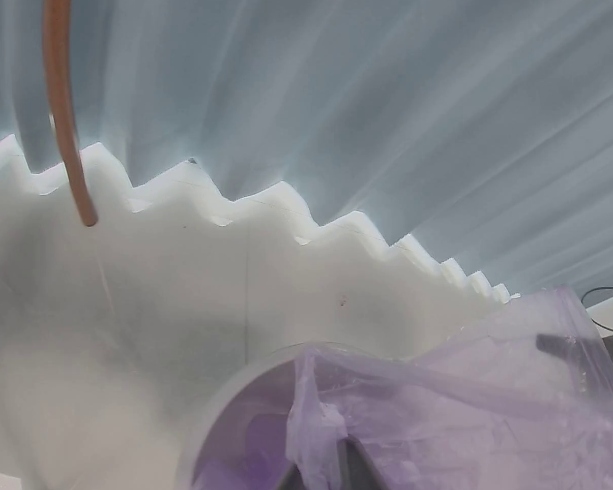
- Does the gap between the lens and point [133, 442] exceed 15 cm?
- yes
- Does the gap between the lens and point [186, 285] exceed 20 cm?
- yes
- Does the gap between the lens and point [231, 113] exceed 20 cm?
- yes
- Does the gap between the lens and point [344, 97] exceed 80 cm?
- no
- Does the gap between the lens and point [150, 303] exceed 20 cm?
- yes
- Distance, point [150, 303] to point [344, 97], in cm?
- Best guess: 46.7 cm.
